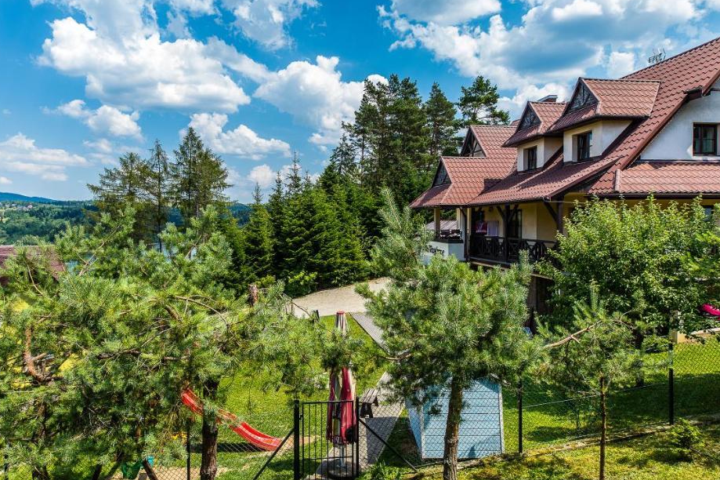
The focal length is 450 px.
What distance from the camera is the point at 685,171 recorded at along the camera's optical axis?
43.5ft

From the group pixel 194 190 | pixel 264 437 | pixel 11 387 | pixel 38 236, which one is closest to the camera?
pixel 11 387

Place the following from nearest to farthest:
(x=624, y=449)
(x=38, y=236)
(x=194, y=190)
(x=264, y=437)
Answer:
(x=38, y=236), (x=624, y=449), (x=264, y=437), (x=194, y=190)

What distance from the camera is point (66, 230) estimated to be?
15.9 ft

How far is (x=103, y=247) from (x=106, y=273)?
0.32m

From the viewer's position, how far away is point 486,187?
66.2ft

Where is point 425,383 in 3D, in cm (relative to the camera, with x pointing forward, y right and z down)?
(504, 69, 157)

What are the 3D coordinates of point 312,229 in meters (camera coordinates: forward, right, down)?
(23.84, -2.68, -0.59)

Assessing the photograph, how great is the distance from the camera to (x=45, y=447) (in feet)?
12.6

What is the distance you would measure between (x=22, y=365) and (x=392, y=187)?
34779mm

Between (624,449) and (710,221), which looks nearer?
(624,449)

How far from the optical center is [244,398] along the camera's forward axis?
10590mm

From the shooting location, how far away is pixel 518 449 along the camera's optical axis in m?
7.31

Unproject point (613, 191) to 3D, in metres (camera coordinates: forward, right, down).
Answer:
(12.14, 6.41, -1.26)

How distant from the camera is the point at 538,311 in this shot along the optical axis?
15.2m

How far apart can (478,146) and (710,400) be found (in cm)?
1652

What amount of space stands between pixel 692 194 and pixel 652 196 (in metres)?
3.31

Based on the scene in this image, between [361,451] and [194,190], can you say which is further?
[194,190]

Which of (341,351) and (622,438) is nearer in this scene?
(341,351)

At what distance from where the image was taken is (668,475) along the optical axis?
20.7ft

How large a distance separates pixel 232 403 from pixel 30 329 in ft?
17.6

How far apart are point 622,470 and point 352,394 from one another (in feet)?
12.8

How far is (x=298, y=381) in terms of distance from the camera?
4.87 m
